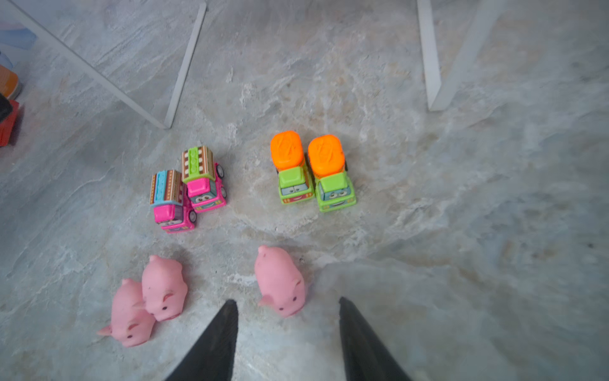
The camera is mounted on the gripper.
Which 3D move takes the green trucks near 317,170 to the lone pig near 280,280, stated as camera left/right, up/down and forward/back distances? Answer in millimetres. Roughly is fine. Count right and down and forward as positive. Answer in JSON.
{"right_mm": -27, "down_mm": 72, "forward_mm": -9}
With an aperture of 10mm, is the gripper too narrow for the lone pig? Answer in JSON.
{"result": true}
